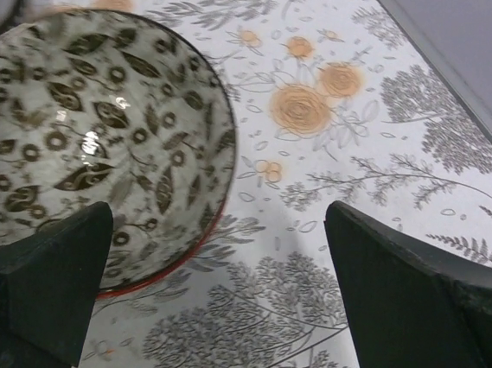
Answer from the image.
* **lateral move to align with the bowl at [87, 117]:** 0.067 meters left
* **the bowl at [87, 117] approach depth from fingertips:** 0.059 meters
